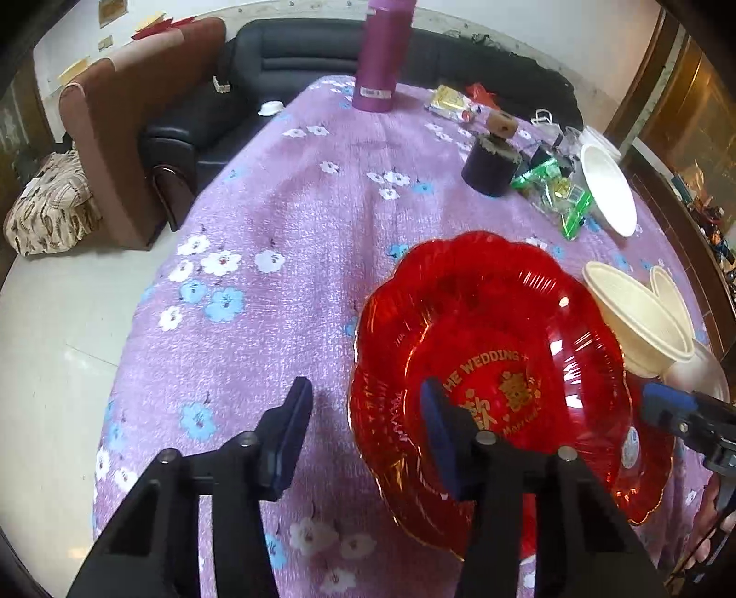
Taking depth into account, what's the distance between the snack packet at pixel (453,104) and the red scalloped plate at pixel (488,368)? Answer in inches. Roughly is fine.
15 inches
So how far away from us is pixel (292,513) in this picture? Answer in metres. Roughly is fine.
0.12 metres
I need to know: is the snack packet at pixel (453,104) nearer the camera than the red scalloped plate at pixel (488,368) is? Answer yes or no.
no
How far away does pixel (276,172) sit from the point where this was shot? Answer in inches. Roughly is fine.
8 inches
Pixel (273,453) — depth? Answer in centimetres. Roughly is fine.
7 centimetres
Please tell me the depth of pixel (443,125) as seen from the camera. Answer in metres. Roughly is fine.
0.31 metres
